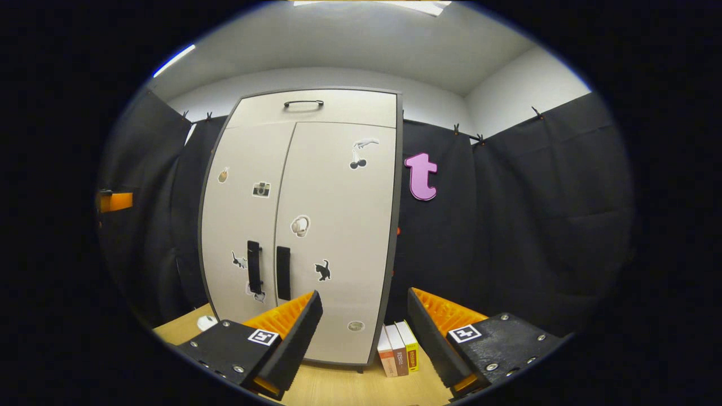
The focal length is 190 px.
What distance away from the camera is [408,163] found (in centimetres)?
89.1

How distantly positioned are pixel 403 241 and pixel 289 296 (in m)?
0.634

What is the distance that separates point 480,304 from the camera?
72.7 cm

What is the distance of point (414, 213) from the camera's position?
34.59 inches

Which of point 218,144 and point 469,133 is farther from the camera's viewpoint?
point 469,133

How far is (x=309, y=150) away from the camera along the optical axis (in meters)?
0.402

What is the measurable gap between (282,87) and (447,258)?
1.954 meters

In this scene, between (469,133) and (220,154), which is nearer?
(220,154)

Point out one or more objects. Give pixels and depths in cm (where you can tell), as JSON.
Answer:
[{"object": "shoe cabinet", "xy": [304, 225], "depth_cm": 38.7}, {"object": "wooden table", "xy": [338, 389]}]

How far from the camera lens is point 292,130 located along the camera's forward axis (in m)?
0.408

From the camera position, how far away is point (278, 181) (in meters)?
0.394

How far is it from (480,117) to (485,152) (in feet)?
2.637

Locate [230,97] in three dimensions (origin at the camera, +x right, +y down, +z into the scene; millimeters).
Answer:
(-1203, -1141, 1012)

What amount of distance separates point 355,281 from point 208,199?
0.490m

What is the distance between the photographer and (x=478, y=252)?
85.0 centimetres

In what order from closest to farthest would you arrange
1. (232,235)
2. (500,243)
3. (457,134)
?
(232,235)
(500,243)
(457,134)

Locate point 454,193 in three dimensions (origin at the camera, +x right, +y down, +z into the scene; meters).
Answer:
(0.509, -0.087, 0.907)

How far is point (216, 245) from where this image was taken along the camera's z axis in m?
0.382
